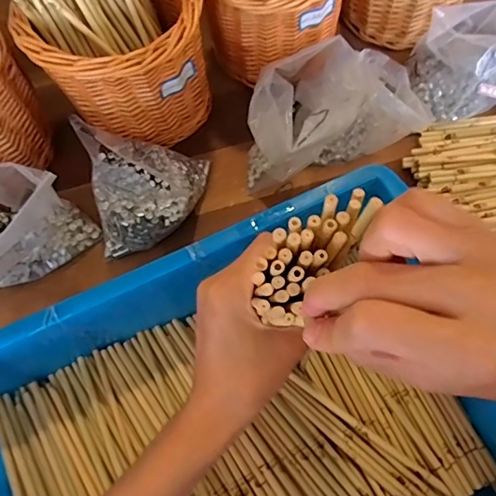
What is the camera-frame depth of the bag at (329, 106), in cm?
53.6
